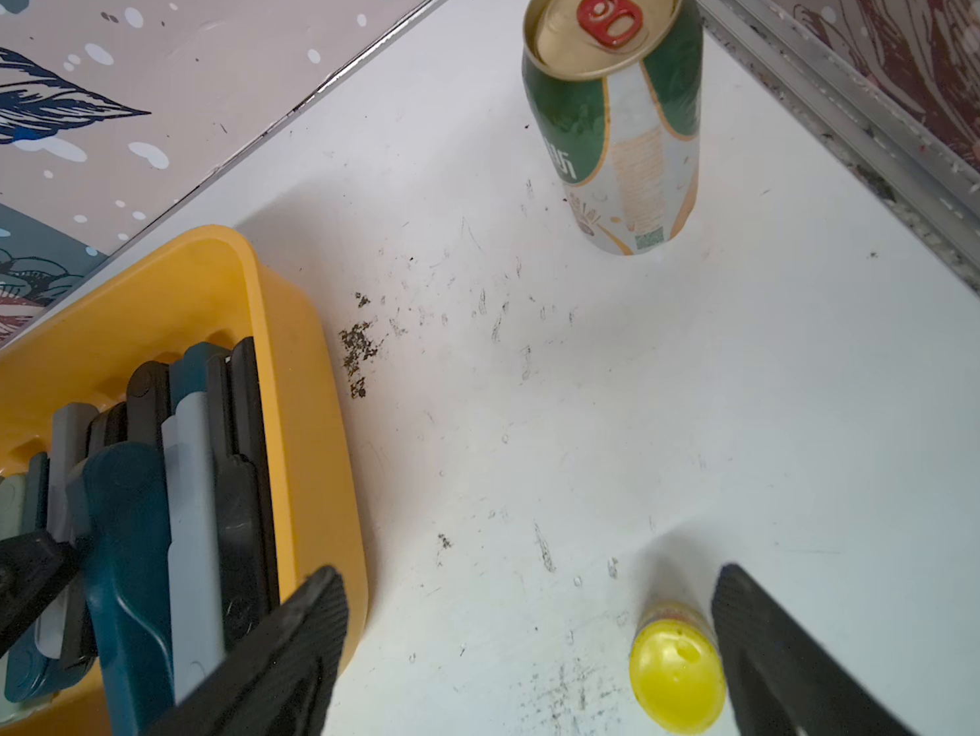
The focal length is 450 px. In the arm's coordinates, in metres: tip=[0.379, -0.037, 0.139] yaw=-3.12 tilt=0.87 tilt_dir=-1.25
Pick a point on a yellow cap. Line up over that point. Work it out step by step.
Yellow cap: at (674, 663)
Where the gripper would land: (622, 548)
Gap right in the picture: about 0.022 m
Gap up in the picture: about -0.032 m
Picture right, in the arm's axes = (cos(yaw), sin(yaw)) = (cos(-3.12), sin(-3.12)) = (-1.000, -0.022)
Picture up, in the arm's axes = (-sin(yaw), cos(yaw)) = (0.022, -1.000)
Move = gap right * picture right + gap up * picture up = 0.022 * (-1.000, -0.022) + (-0.032) * (0.022, -1.000) = (-0.023, 0.032) m
New position = tip + move = (0.379, -0.037) + (-0.023, 0.032) = (0.356, -0.005) m
Distance to move = sqrt((-0.023)^2 + 0.032^2) = 0.039 m
Already lined up (within 0.02 m)? 0.039 >= 0.02, so no
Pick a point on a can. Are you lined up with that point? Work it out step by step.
Can: at (613, 33)
Where the gripper would land: (622, 548)
Gap right in the picture: about 0.026 m (measured parallel to the ground, though from here the point appears left of the landing spot)
Gap up in the picture: about 0.151 m
Picture right, in the arm's axes = (cos(yaw), sin(yaw)) = (cos(-3.12), sin(-3.12)) = (-1.000, -0.022)
Picture up, in the arm's axes = (-sin(yaw), cos(yaw)) = (0.022, -1.000)
Move = gap right * picture right + gap up * picture up = 0.026 * (-1.000, -0.022) + 0.151 * (0.022, -1.000) = (-0.023, -0.152) m
New position = tip + move = (0.379, -0.037) + (-0.023, -0.152) = (0.356, -0.189) m
Distance to move = sqrt((-0.023)^2 + (-0.152)^2) = 0.154 m
Lined up (within 0.02 m)? 0.154 >= 0.02, so no
